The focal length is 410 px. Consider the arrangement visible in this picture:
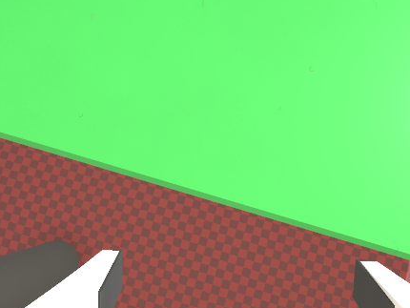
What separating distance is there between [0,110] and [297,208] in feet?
0.37

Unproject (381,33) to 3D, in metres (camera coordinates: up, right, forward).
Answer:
(0.045, 0.066, 0.152)

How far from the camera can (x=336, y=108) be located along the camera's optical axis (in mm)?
149

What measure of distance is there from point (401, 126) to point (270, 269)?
722mm

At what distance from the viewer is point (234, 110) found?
14.8 cm

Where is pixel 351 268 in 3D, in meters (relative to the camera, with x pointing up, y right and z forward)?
(-0.226, 0.289, 0.828)

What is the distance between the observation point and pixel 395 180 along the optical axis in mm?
146

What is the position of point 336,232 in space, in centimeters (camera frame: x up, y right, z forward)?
(-2.7, 4.5, 14.4)

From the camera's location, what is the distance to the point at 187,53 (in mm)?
151

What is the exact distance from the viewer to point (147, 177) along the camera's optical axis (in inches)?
5.77

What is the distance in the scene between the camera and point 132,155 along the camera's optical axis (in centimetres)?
14.7

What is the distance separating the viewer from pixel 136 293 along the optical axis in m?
0.82

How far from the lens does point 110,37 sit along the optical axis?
151 millimetres

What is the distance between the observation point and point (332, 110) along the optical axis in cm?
14.9
